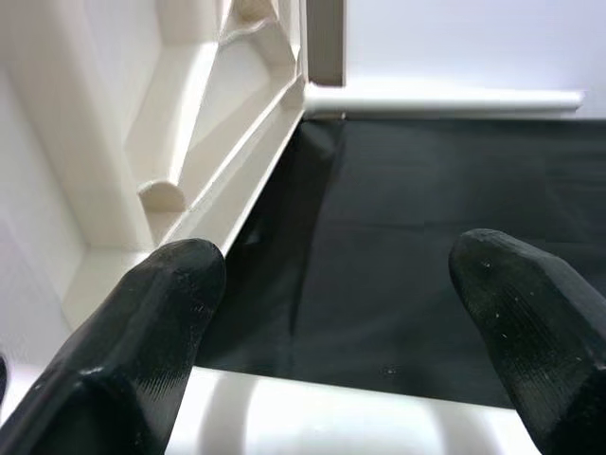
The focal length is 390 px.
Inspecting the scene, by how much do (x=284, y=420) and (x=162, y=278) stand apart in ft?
0.240

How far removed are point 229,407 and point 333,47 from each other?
54.3 cm

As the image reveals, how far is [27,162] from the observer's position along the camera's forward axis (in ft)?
0.371

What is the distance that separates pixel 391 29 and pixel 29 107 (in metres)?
0.531

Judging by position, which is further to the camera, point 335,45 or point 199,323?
point 335,45

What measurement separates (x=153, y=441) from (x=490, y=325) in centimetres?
6.9

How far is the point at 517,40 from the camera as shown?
0.523 metres

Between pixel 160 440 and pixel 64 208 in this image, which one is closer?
pixel 160 440

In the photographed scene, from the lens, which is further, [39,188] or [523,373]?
[39,188]

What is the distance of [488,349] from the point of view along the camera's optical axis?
84 mm

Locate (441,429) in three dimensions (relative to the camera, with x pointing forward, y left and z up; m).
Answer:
(0.117, -0.042, -0.061)

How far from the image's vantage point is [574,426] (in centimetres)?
6.0

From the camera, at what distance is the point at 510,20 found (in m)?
0.510

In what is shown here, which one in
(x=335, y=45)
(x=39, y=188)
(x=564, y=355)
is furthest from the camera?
(x=335, y=45)

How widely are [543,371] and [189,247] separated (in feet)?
0.240

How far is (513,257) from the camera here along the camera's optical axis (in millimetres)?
79

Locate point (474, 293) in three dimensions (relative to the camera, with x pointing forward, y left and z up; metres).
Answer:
(0.090, -0.040, -0.015)

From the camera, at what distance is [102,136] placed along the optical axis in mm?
111

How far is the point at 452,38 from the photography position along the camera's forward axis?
532 millimetres

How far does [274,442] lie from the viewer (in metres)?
0.116

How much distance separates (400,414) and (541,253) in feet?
0.236

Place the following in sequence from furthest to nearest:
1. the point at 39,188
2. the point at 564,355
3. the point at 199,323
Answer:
1. the point at 39,188
2. the point at 199,323
3. the point at 564,355

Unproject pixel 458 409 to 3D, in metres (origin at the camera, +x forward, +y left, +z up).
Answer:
(0.122, -0.049, -0.058)
